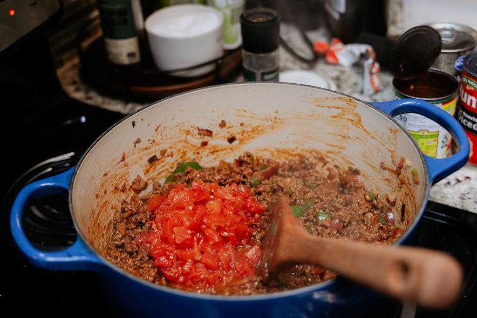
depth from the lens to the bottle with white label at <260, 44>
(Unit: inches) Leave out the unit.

30

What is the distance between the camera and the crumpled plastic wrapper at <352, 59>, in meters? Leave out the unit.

0.88

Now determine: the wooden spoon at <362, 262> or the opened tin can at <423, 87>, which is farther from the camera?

opened tin can

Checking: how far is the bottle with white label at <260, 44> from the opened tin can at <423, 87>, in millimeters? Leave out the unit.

205

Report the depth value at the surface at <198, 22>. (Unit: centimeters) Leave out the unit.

82

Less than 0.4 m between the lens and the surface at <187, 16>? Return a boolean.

False

